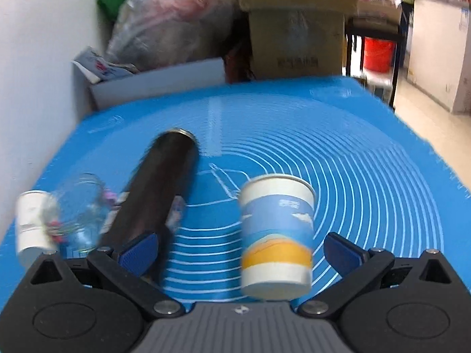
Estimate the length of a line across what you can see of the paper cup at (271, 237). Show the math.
True size ≈ 5.4 cm
Edges: (242, 237), (312, 237)
Apparent size = 312 − 242 = 70 px
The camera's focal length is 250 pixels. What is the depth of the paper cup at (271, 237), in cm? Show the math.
Distance from the camera = focal length × true size / apparent size = 250 × 5.4 / 70 = 19.3 cm
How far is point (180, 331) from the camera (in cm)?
5.0
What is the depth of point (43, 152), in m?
0.405
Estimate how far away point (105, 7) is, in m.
0.608
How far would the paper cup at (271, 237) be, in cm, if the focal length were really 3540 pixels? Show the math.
Distance from the camera = focal length × true size / apparent size = 3540 × 5.4 / 70 = 273.1 cm
